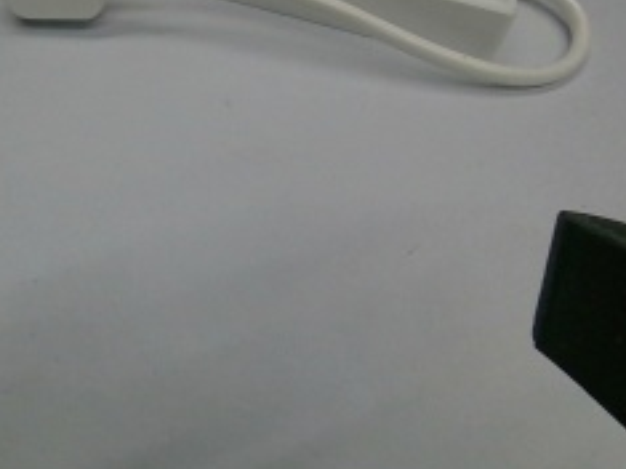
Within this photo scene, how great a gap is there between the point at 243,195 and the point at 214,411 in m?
0.068

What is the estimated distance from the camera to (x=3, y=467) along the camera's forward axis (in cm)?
11.6

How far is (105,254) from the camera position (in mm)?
153

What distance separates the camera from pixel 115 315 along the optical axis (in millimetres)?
143

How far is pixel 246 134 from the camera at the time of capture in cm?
19.2

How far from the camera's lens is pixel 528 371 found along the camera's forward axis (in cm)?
16.5

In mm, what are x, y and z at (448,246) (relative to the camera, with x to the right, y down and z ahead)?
(40, 4, 184)

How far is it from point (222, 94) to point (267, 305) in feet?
0.275

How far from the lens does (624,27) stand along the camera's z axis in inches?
11.22

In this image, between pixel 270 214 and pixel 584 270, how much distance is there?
0.329ft

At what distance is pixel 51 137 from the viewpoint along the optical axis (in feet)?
0.563

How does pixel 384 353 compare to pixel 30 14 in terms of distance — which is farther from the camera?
pixel 30 14

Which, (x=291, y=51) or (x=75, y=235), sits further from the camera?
(x=291, y=51)

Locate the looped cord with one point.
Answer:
(400, 30)

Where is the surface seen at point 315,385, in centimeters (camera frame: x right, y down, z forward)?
(0.0, 3.8, 14.7)

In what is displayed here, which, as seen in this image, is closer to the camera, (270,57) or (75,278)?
(75,278)

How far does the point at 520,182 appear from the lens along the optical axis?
209 millimetres

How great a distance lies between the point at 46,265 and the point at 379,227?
0.322ft
